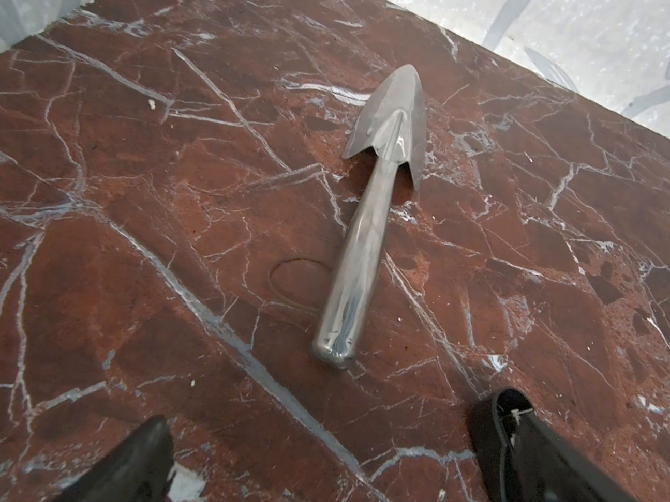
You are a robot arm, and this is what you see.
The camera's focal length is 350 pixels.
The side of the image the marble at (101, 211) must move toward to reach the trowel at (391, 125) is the right.
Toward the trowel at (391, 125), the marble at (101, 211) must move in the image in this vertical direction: up.
